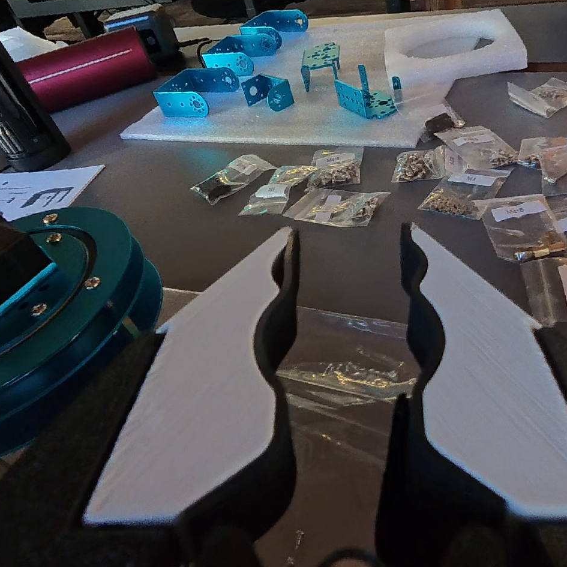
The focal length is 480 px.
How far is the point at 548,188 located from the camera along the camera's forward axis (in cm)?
27.0

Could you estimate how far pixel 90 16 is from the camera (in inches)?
94.40

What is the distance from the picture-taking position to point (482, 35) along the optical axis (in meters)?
0.450

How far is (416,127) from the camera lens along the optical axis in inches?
14.19

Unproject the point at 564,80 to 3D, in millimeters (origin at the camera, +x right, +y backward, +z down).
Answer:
(229, -355, -164)

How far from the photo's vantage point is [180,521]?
65 millimetres

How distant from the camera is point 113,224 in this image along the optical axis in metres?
0.233

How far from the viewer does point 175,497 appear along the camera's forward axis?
0.068 m

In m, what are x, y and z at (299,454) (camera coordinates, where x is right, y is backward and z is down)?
(0.010, -0.203, 0.071)

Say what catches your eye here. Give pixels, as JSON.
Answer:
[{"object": "clear plastic bag", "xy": [344, 375]}]

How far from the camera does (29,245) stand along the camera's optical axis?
8.21 inches
